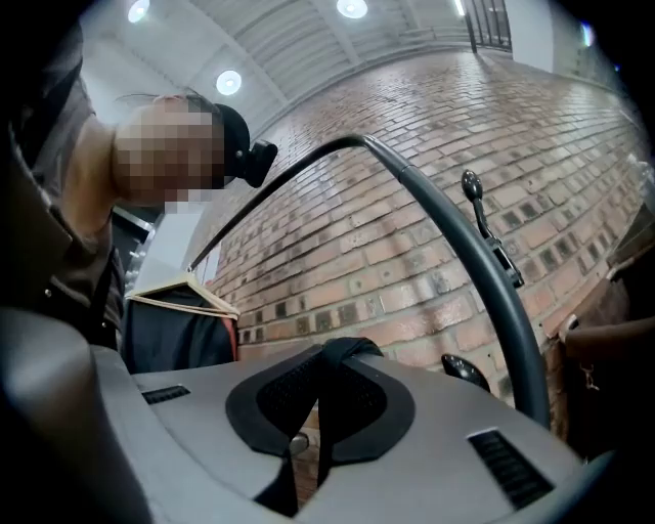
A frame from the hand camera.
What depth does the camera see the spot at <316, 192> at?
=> 0.615 meters
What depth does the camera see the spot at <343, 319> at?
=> 0.359 meters
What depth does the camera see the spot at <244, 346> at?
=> 0.495 meters
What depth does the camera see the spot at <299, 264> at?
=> 0.503 meters
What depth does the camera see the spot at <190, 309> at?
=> 0.462 meters
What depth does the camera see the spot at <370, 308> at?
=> 0.338 meters
